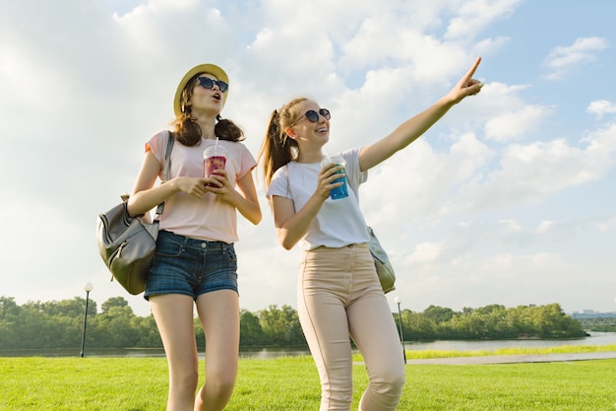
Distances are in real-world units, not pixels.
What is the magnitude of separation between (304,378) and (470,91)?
8.06 m

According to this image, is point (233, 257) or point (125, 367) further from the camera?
point (125, 367)

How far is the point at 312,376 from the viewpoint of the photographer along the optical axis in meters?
10.2

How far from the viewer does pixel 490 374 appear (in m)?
13.7

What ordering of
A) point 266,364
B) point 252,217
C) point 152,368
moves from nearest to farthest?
point 252,217 → point 152,368 → point 266,364

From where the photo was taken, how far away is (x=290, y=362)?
54.9 feet

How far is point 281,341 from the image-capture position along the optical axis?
4828 cm

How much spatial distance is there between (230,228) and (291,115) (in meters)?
1.03

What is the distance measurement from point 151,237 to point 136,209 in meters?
0.29

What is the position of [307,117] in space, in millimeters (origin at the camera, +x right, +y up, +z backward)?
(-4, 632, -3270)

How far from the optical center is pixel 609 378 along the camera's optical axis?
13281 mm

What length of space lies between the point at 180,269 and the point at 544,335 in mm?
83161

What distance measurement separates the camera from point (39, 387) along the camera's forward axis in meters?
7.58

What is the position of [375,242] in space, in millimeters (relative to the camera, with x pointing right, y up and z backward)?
(480, -266, -3225)

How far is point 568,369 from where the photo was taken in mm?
16812

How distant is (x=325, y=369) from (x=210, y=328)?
71 centimetres

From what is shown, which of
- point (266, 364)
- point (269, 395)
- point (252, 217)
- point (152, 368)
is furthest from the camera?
point (266, 364)

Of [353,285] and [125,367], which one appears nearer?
[353,285]

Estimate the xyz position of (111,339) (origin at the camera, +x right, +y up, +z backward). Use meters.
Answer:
(-20.11, -13.71, -46.41)

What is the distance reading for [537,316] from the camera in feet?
241

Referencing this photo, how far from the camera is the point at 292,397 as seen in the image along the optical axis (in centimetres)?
670

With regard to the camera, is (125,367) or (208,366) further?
(125,367)

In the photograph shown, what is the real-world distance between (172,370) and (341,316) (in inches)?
40.2
